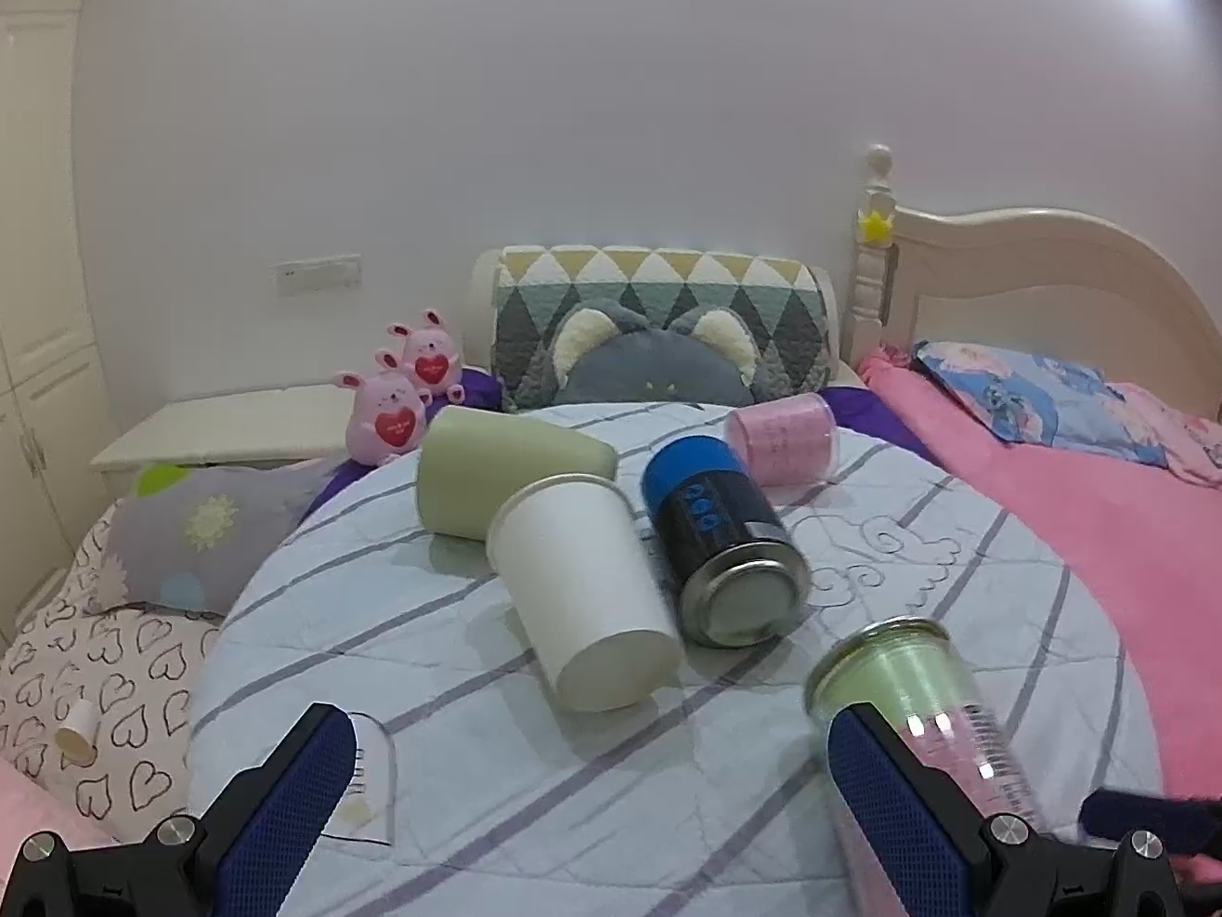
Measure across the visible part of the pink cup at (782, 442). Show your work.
Real size ≈ 6.6 cm
Opposite edges: (774, 401), (794, 493)
Apparent size = √((794 - 774)² + (493 - 401)²) = 94 px
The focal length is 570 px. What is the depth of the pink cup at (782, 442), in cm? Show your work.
Depth = focal length × real size / apparent size = 570 × 6.6 / 94 = 40.0 cm
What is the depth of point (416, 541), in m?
0.339
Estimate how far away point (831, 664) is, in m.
0.194
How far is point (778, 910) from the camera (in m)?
0.158
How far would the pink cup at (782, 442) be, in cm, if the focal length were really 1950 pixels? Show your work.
Depth = focal length × real size / apparent size = 1950 × 6.6 / 94 = 136.9 cm
